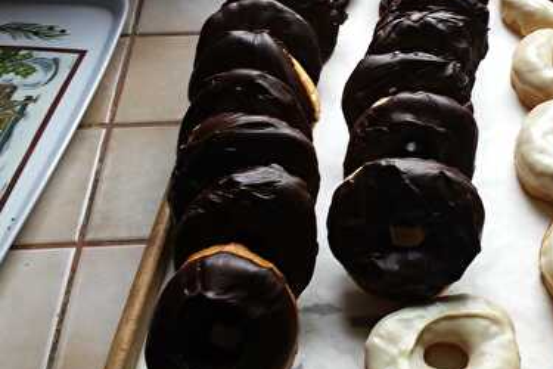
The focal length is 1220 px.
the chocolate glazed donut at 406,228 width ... 8.7 cm.
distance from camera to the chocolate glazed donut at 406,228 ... 68.2 cm.
